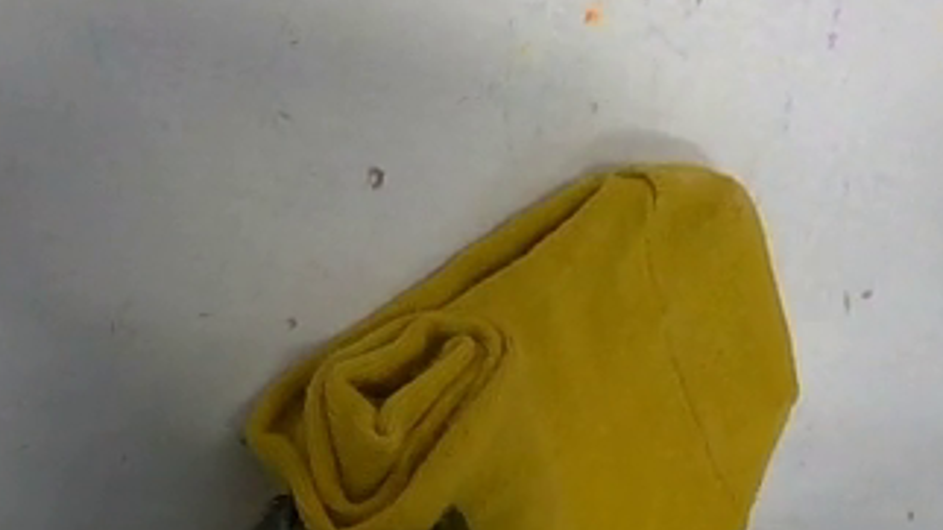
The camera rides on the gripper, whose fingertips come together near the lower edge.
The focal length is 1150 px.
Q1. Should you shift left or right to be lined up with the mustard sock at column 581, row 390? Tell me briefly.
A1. right

